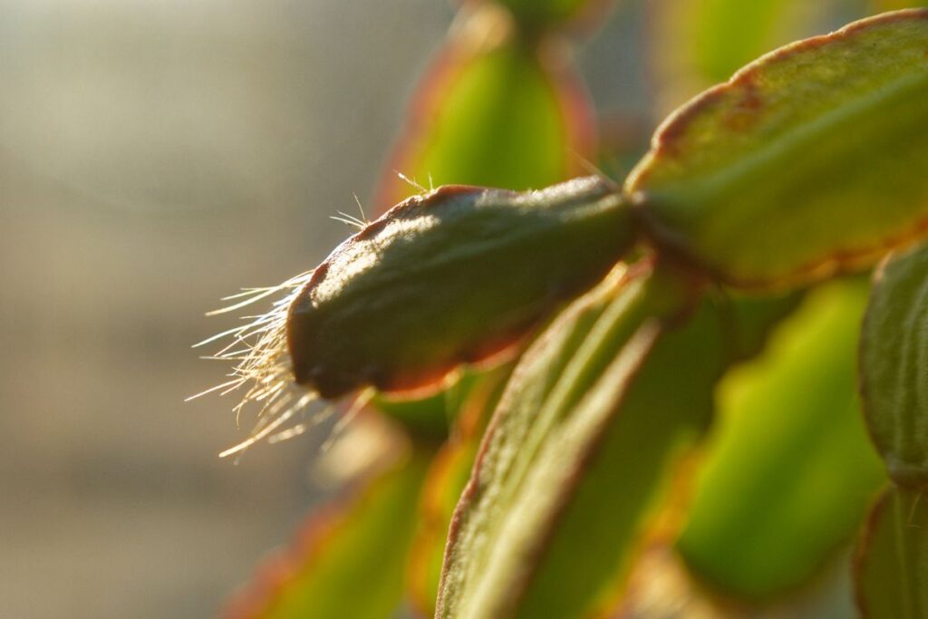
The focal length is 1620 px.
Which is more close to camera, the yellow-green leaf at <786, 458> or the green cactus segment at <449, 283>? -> The green cactus segment is closest.
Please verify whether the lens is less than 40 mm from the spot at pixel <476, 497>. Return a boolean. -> false
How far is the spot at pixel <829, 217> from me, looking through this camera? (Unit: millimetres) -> Looks like 102 mm.
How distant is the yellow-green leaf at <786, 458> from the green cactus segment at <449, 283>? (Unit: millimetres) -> About 54 mm.
